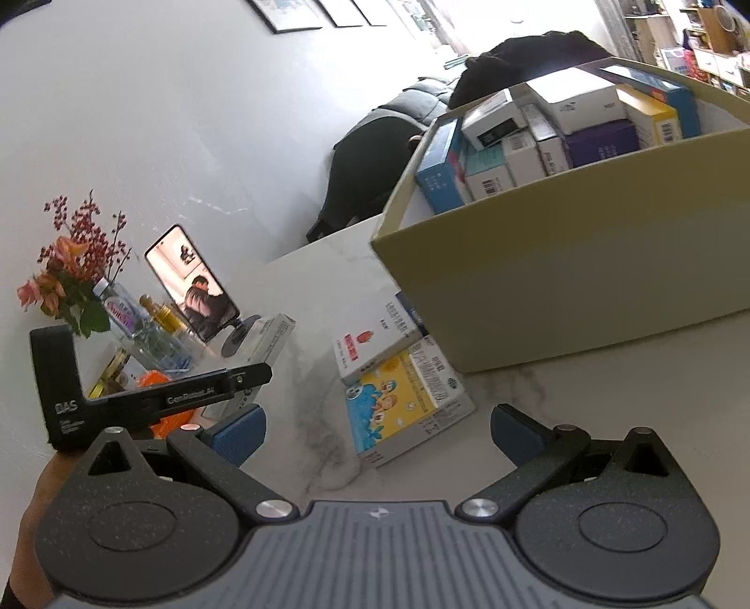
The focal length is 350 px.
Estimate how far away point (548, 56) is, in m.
0.634
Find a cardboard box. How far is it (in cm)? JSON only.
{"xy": [586, 272], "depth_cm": 14.7}
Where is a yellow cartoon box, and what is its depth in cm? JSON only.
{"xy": [403, 398], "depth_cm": 22.2}
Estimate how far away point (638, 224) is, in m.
0.120
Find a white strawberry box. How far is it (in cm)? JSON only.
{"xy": [375, 340], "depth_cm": 27.1}
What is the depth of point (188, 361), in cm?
57.8
